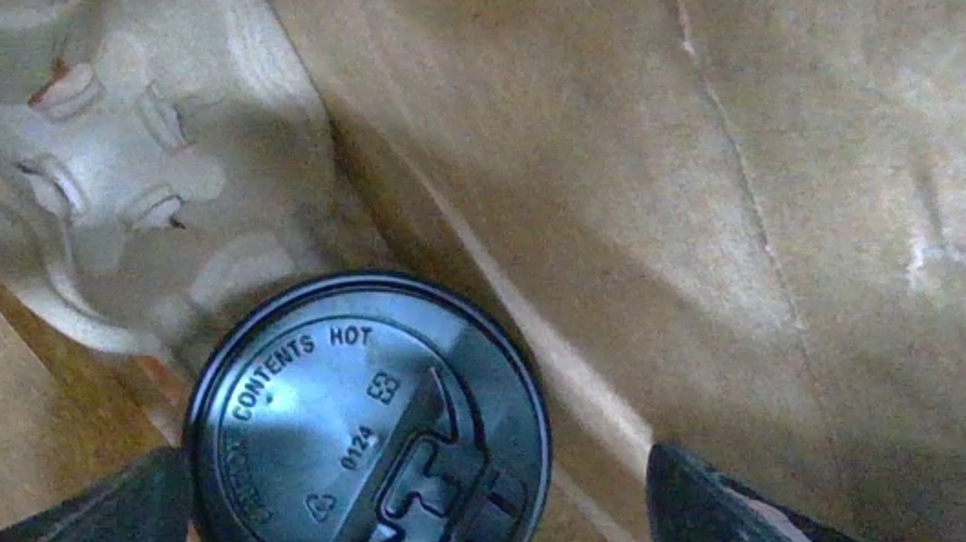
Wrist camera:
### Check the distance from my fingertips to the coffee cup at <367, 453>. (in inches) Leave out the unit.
0.5

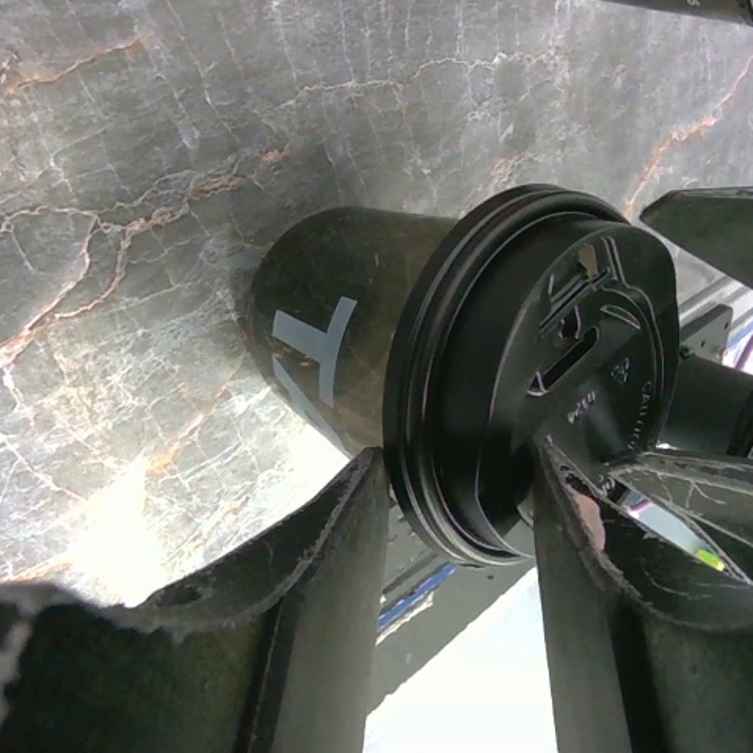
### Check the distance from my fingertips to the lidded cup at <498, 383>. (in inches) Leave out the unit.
1.1

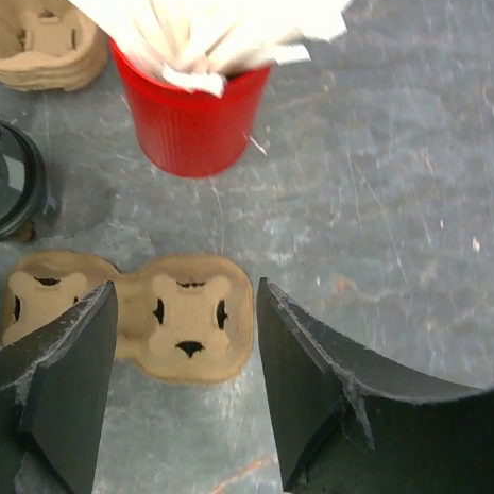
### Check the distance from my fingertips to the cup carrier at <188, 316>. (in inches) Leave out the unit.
7.8

